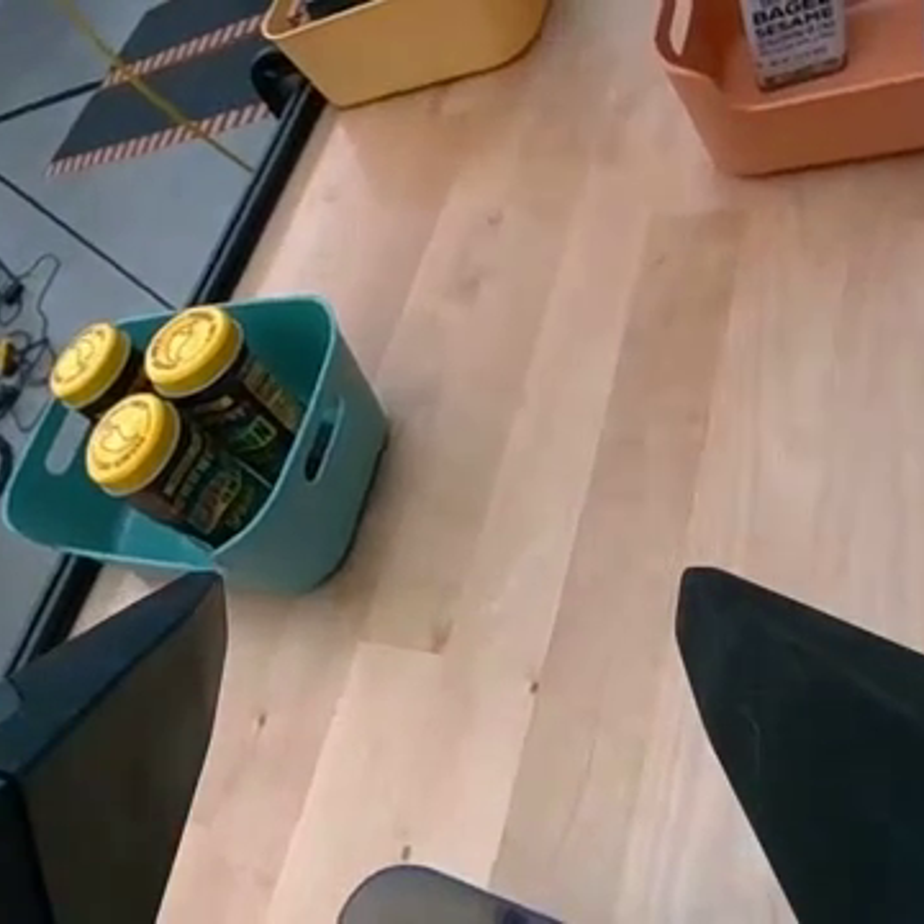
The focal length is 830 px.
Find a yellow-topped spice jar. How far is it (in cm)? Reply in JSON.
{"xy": [206, 373], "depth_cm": 39.3}
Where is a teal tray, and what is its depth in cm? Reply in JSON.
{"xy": [281, 555], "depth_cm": 38.7}
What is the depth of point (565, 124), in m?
0.513
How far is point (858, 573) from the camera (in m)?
0.302
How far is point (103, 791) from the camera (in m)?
0.071
